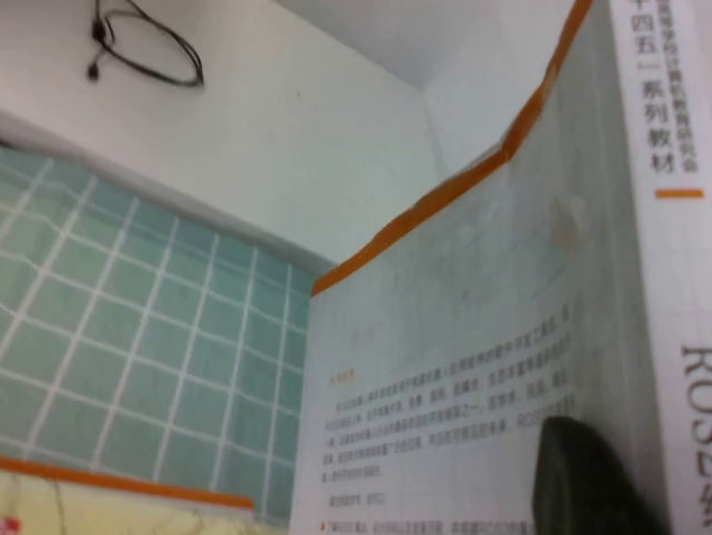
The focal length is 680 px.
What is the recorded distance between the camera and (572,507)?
0.08m

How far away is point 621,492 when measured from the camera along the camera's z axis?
0.09 meters

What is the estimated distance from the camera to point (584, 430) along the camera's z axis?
10.5cm

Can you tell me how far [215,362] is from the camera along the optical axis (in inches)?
19.59

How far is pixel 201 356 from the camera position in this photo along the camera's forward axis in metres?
0.49

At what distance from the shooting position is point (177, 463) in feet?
1.38

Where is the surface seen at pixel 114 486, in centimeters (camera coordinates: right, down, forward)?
(-13.3, 12.1, 37.5)

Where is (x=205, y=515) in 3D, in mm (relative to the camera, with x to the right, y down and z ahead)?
(-84, 139, 378)

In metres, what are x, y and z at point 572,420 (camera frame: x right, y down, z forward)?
(0.035, 0.025, 0.111)

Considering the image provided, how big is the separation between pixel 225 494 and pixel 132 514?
0.07m

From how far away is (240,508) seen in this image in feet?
1.32

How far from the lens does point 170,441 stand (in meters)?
0.43

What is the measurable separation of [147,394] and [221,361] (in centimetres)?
6.7

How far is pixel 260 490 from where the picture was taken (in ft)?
1.45

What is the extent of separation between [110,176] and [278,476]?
0.29 meters

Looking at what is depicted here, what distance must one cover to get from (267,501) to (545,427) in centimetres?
36.1

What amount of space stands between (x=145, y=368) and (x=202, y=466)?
0.260 feet
